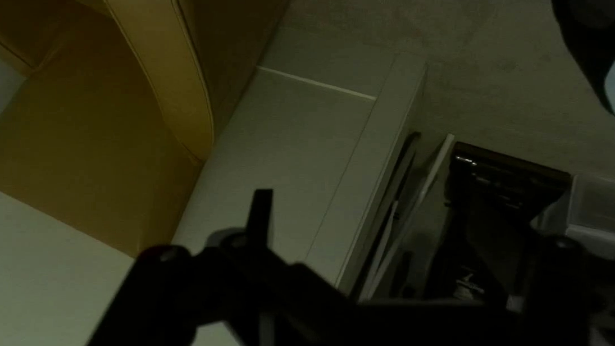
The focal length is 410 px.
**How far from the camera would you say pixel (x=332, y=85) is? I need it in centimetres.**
Around 128.9 cm

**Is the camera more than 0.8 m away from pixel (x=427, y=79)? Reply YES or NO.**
YES

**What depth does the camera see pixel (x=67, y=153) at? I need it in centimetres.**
Around 104.3 cm

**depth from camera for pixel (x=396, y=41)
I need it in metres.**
Around 1.242 m

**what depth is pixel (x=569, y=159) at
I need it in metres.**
Around 1.421 m

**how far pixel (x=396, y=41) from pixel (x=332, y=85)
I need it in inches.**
Around 9.0 in

